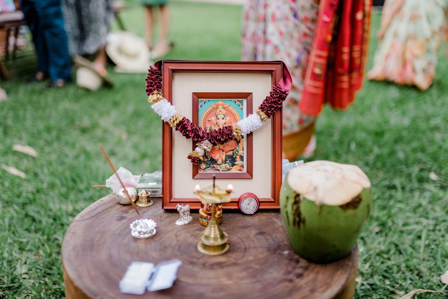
What's the biggest dimension of the small gold stand at (213, 230), in millimetres? 132 mm.
How far from the camera would you say the maroon and white garland is, in millimetres? 1075 mm.
Before I do anything, I need to know how wide the framed ganesha picture at (220, 129) is. (Unit: millimetres) 223 mm.
Set the gripper width for the straw hat on ground at (128, 52): how wide is it, in millimetres? 292 mm.
Planning a pinch grasp on the maroon and white garland: how wide is it, in millimetres? 217 mm.
Looking at the picture, what's the actual width of the green coconut, in millimetres? 160 mm.
